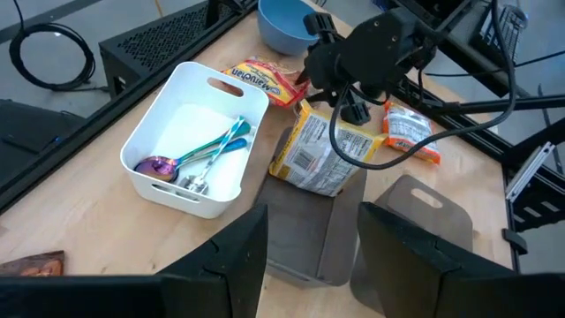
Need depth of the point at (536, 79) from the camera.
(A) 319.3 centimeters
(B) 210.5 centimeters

(A) 319.3 centimeters

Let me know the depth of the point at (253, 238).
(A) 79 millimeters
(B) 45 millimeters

(A) 79 millimeters

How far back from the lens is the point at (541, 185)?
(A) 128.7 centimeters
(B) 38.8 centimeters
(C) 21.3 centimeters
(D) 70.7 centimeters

(D) 70.7 centimeters

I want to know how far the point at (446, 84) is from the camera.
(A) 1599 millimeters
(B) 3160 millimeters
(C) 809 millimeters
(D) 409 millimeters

(C) 809 millimeters

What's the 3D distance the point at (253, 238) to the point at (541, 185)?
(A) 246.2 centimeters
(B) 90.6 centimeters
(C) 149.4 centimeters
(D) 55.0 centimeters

(B) 90.6 centimeters

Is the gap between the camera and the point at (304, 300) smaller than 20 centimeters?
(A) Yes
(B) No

(B) No

